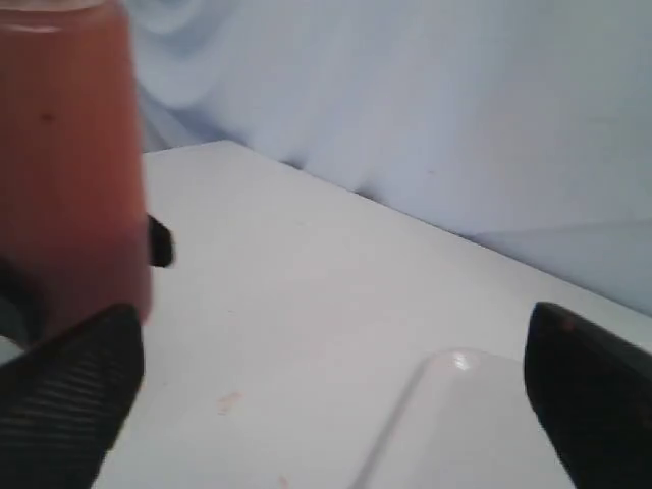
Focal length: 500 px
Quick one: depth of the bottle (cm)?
18.6 cm
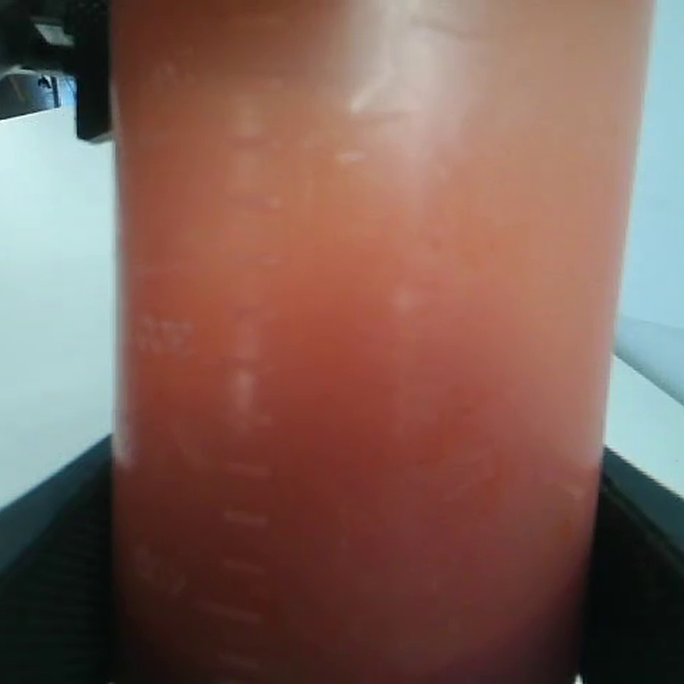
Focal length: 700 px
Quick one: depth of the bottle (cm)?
6.9 cm
